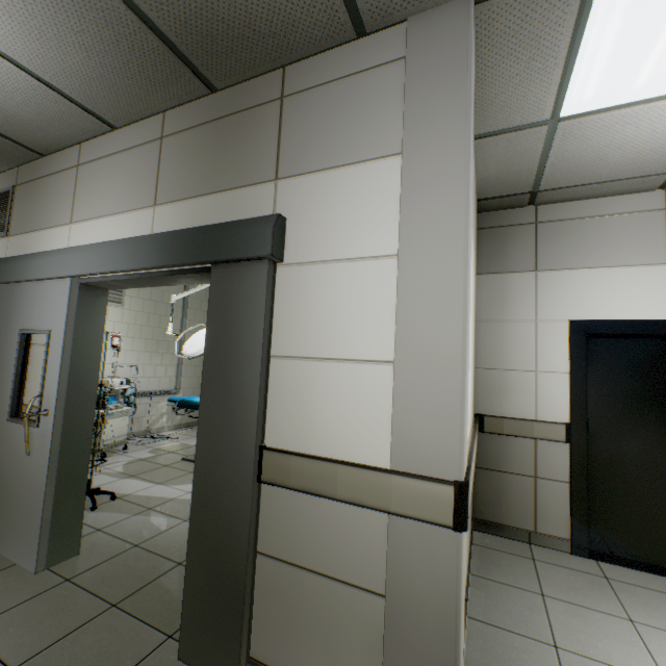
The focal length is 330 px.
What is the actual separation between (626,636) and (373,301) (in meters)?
2.66

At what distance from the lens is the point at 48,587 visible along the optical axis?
87.5 inches

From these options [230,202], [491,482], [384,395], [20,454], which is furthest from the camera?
[491,482]

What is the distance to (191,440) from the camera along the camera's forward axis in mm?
6180

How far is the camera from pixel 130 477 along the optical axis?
4.24 meters

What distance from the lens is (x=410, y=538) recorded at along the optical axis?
138 cm

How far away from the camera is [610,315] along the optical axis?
10.0ft

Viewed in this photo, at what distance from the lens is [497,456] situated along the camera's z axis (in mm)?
3316

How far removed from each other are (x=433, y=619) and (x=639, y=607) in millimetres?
2176

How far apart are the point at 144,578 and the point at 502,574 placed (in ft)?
8.83

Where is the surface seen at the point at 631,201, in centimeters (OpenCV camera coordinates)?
(276, -122, 308)

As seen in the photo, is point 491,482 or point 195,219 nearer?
point 195,219

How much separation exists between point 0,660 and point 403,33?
12.3 feet

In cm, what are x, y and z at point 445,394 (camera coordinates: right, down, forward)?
(47, 26, 138)

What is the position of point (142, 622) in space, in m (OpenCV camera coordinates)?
(-1.13, 1.72, 1.97)

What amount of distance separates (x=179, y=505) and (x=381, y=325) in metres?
3.28

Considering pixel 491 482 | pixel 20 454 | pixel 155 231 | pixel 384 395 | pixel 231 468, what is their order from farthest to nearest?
1. pixel 491 482
2. pixel 20 454
3. pixel 155 231
4. pixel 231 468
5. pixel 384 395

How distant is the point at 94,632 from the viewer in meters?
1.89

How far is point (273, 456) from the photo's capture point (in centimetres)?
167

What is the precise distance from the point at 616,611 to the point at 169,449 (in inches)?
225

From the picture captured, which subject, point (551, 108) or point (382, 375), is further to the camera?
point (551, 108)

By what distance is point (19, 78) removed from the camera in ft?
6.97

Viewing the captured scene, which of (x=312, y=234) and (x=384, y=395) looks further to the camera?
(x=312, y=234)
